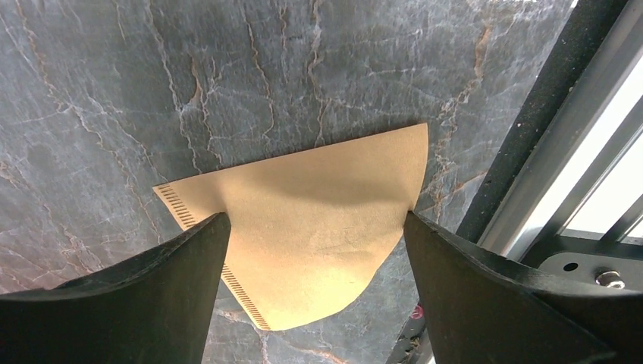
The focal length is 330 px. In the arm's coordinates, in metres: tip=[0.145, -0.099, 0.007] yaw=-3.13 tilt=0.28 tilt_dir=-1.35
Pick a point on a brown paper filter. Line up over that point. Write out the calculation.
Brown paper filter: pixel (318, 202)
Going straight down, the gripper lands at: (315, 220)
Gap right in the image ≈ 0.001 m
Gap up in the image ≈ 0.010 m
Image right, in the arm's axes = (cos(yaw), sin(yaw)) = (cos(-3.13), sin(-3.13)) = (-1.000, -0.012)
Image up, in the arm's axes = (-sin(yaw), cos(yaw)) = (0.012, -1.000)
Move = gap right × image right + gap up × image up = 0.001 × (-1.000, -0.012) + 0.010 × (0.012, -1.000) = (-0.001, -0.010) m
New position = tip + move = (0.145, -0.099) + (-0.001, -0.010) = (0.144, -0.109) m
Distance to move = √((-0.001)² + (-0.010)²) = 0.010 m
Already lined up (within 0.02 m)? 0.010 < 0.02, so yes
